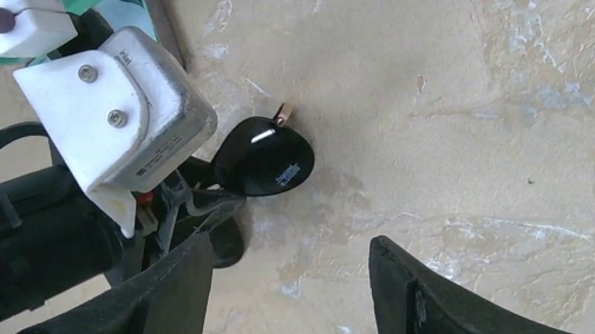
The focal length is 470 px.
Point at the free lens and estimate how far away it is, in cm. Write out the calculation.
Location: (266, 165)
Edge pixels: (225, 142), (303, 181)
Size in pixels = √((303 - 225)² + (181 - 142)²) = 87 px
True size ≈ 5.5 cm
Distance = focal length · true size / size in pixels = 470 · 5.5 / 87 = 29.7 cm
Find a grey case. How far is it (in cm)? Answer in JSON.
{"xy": [162, 20], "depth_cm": 30.5}
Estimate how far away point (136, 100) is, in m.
0.141
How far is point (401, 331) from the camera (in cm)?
10.4
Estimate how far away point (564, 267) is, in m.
0.230
